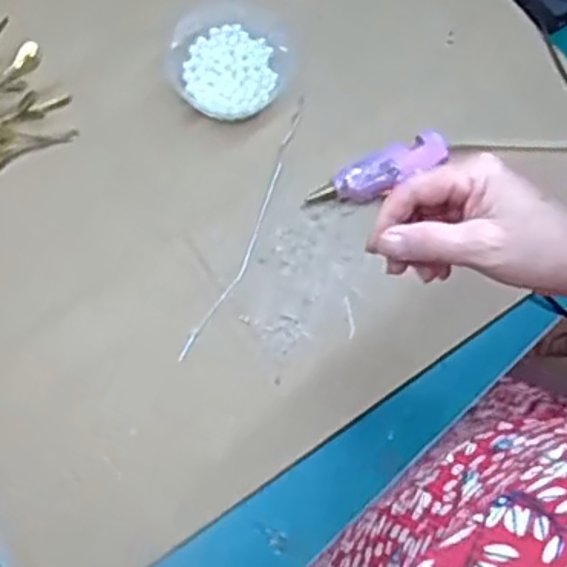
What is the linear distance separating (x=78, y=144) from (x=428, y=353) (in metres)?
0.333

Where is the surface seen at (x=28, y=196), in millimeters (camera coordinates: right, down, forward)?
(-205, -70, 671)

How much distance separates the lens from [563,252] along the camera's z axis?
0.436 metres

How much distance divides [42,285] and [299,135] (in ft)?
0.819

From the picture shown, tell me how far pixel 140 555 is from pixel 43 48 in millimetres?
428

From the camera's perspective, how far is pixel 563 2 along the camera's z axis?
785 mm

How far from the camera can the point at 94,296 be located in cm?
66.6

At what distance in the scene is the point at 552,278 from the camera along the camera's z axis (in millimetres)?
445

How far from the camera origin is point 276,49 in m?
0.733

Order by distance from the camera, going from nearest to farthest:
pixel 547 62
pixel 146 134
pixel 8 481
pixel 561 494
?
1. pixel 561 494
2. pixel 8 481
3. pixel 146 134
4. pixel 547 62

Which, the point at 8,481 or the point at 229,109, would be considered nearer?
the point at 8,481

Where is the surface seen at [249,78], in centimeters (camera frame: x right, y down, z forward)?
(-3.0, -17.9, 73.1)

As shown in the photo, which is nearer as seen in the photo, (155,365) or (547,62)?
(155,365)

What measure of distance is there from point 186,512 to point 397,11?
474 mm

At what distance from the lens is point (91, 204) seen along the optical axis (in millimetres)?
674

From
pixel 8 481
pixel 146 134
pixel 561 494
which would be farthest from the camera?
pixel 146 134

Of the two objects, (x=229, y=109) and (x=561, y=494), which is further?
(x=229, y=109)

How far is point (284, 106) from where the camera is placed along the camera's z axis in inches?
28.91

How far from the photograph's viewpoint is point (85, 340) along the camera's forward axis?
66.4 cm

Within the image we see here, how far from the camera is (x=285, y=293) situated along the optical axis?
0.687 m

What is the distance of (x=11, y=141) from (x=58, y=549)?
0.325 meters

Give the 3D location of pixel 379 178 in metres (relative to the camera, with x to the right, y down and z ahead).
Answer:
(0.078, -0.087, 0.696)

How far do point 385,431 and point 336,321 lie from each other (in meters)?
0.093
